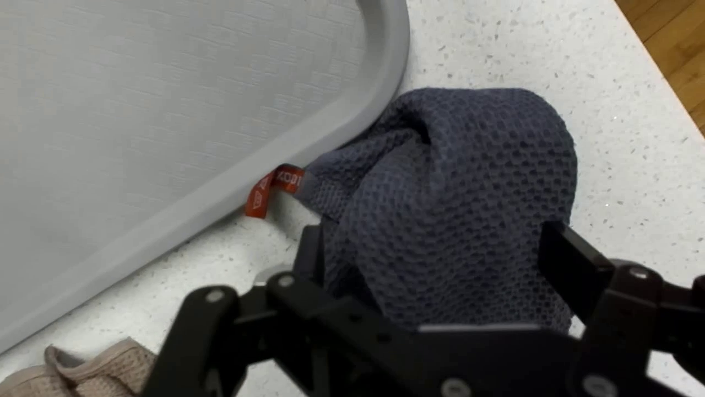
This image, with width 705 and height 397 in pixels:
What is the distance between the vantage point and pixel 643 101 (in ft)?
0.722

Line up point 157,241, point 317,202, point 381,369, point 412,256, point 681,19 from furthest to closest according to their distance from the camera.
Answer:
point 681,19 → point 157,241 → point 317,202 → point 412,256 → point 381,369

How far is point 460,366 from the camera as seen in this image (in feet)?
0.239

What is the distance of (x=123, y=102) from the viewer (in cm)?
21.7

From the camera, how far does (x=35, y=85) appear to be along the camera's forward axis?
0.704 ft

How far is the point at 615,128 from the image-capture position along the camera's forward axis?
0.224 m

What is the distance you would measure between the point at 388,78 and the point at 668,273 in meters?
0.214

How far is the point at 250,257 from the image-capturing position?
24.8cm

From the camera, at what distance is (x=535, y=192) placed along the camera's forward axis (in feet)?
0.534

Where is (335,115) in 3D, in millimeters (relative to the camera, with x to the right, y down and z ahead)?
(-11, -42, 213)

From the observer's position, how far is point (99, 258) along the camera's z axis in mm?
239

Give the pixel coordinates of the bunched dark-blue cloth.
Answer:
(457, 204)

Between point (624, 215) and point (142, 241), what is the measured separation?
283mm

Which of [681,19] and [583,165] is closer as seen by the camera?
[583,165]

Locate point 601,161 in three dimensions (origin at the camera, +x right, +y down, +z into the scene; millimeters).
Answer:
(140, -19, 230)

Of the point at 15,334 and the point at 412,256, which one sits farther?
the point at 15,334

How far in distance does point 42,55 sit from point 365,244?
19.8 centimetres

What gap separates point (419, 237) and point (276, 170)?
3.54 inches
